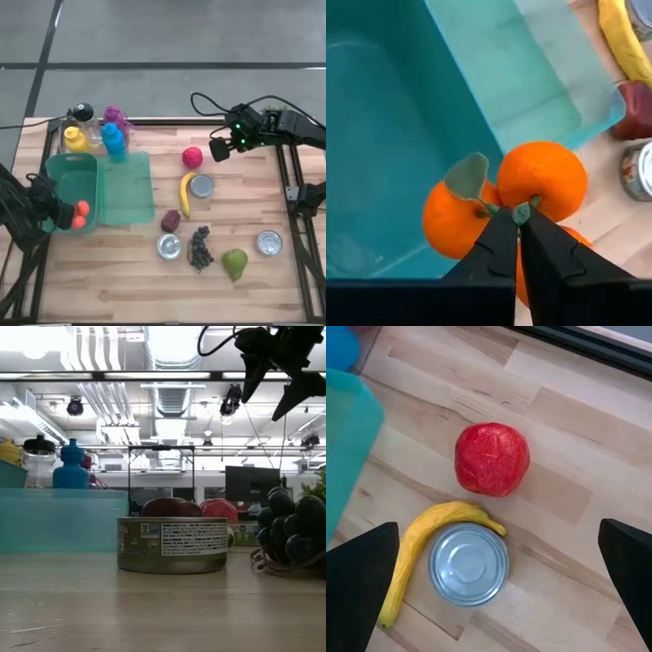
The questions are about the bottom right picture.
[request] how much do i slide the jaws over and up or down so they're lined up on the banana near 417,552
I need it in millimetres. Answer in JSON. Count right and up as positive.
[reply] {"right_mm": -78, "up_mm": -125}
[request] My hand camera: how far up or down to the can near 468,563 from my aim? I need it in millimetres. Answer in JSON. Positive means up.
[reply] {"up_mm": -127}
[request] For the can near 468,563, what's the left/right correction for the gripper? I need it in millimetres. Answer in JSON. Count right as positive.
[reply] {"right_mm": -20}
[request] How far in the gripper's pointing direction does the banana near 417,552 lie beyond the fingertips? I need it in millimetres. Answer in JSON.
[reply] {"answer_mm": 188}
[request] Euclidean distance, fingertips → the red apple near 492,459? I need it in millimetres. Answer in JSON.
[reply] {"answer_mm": 173}
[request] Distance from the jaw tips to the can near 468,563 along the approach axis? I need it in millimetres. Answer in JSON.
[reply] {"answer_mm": 168}
